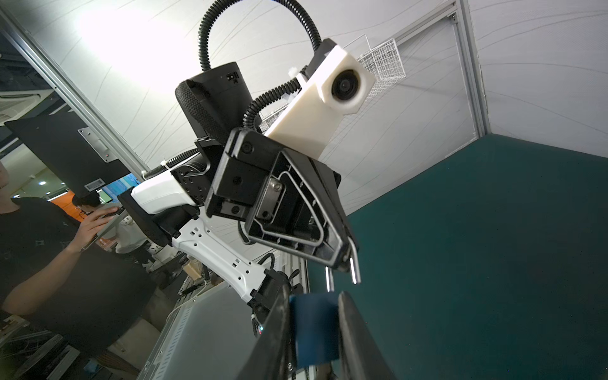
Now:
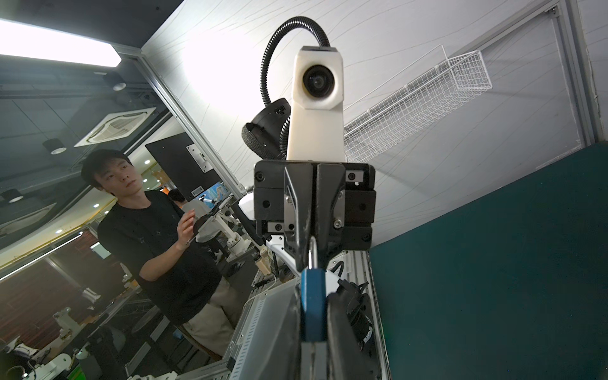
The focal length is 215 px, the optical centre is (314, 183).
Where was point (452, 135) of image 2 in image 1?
[378, 125]
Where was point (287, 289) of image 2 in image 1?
[218, 292]
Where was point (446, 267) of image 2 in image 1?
[372, 248]
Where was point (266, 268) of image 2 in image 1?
[196, 272]
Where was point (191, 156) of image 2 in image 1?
[86, 143]
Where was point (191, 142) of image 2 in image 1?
[83, 124]
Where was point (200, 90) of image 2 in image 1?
[92, 57]
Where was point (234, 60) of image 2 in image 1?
[139, 25]
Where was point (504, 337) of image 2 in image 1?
[416, 305]
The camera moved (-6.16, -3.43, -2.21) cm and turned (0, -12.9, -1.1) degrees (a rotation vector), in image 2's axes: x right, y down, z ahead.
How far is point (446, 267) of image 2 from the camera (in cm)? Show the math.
Same point in image 1: (372, 248)
Lens distortion: small
Without the rotation = (372, 248) rotated by (0, 12.9, 1.1) degrees = (427, 256)
Shift in x = 427 − 446 = -19 px
Pixels from centre = 427 − 314 = 113 px
Depth = (focal length × move right − pixels from centre × move ahead) ÷ shift = (215 × (-6.16) − 113 × (-2.21)) ÷ (-19) = (-1324.4 − (-249.73)) ÷ (-19) = -1074.67 ÷ (-19) = 56.6 cm
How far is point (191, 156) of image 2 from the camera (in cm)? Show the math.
Same point in image 1: (86, 143)
Lens distortion: small
Without the rotation = (86, 143) rotated by (0, 12.9, 1.1) degrees = (171, 147)
Shift in x = 171 − 191 = -20 px
Pixels from centre = 171 − 314 = -143 px
Depth = (focal length × move right − pixels from centre × move ahead) ÷ shift = (215 × (-6.16) − (-143) × (-2.21)) ÷ (-20) = (-1324.4 − 316.03) ÷ (-20) = -1640.43 ÷ (-20) = 82.0 cm
